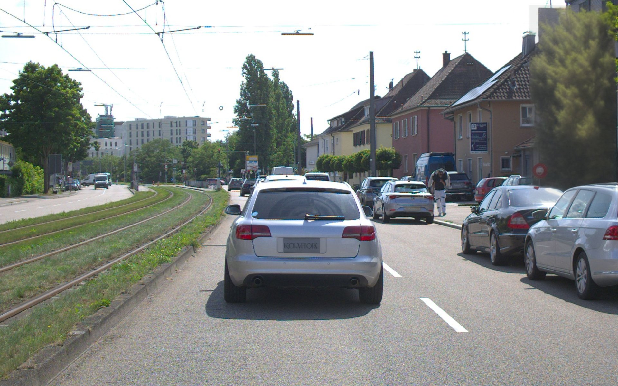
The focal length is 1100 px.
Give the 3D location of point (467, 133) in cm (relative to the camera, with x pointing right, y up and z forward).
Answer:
(1032, 357, 7104)

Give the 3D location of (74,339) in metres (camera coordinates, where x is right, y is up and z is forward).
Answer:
(-1.89, -1.22, 8.99)

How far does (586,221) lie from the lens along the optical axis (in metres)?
14.5

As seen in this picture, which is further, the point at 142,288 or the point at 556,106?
the point at 556,106

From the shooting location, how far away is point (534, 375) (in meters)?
8.58

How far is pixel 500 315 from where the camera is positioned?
40.5ft

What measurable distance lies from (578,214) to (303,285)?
4874mm

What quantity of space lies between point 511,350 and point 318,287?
2.58 meters

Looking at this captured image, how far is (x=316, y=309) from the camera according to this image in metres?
12.5

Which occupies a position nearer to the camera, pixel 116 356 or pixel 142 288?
pixel 116 356

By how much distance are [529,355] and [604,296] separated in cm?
462

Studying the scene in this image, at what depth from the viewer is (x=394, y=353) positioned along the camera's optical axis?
9.59 metres

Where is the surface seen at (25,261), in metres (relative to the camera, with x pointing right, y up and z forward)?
(-4.66, -1.20, 18.29)

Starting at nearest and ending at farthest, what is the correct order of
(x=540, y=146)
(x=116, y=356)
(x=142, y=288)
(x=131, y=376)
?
1. (x=131, y=376)
2. (x=116, y=356)
3. (x=142, y=288)
4. (x=540, y=146)

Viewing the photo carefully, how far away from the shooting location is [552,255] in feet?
51.8

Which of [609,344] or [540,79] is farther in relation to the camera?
[540,79]

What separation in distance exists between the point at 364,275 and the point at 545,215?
5.11 meters

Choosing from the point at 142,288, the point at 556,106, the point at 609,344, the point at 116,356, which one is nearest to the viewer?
the point at 116,356

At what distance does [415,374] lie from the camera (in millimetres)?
8459

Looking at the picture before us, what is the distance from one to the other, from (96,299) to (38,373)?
431 cm

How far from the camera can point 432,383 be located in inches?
321

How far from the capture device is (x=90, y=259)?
18.1m

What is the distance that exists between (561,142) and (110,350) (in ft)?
140
